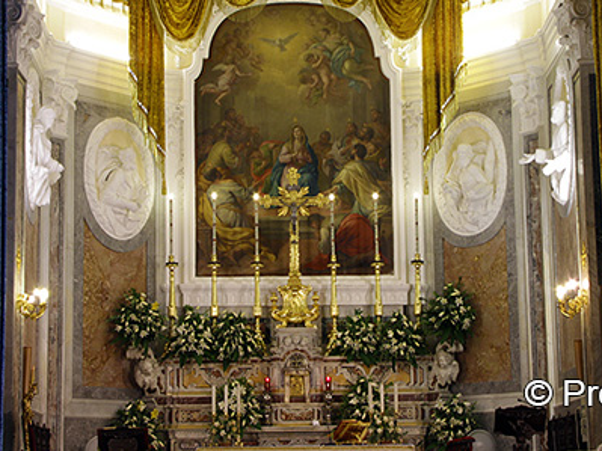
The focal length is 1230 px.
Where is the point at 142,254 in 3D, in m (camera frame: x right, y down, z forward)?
(-2.14, 0.39, 16.60)

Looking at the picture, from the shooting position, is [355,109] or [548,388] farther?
[355,109]

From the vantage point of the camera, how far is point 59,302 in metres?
15.3

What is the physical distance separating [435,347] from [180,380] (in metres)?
3.41

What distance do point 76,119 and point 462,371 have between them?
19.9 ft

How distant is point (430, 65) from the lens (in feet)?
52.9

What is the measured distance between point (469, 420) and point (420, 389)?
0.89 meters

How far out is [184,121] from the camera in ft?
56.1

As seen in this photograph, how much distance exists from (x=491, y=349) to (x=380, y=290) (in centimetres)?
170

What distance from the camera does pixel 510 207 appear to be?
631 inches

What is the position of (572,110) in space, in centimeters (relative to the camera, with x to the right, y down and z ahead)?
(297, -125, 1341)

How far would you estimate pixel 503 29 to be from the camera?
1658 cm

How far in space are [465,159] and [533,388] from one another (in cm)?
348

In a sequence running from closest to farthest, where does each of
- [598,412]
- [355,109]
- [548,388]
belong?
[598,412] → [548,388] → [355,109]

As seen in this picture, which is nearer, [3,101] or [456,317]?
[3,101]

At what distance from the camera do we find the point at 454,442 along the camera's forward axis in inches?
552

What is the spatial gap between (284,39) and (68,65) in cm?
318

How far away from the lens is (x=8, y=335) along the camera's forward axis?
40.9 feet

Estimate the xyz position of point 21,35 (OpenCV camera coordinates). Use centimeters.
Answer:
(-298, -203, 1313)

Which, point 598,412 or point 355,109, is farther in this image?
point 355,109

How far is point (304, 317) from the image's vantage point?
16234 millimetres

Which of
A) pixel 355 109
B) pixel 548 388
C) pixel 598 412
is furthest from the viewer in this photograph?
pixel 355 109

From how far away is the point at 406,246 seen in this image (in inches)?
668
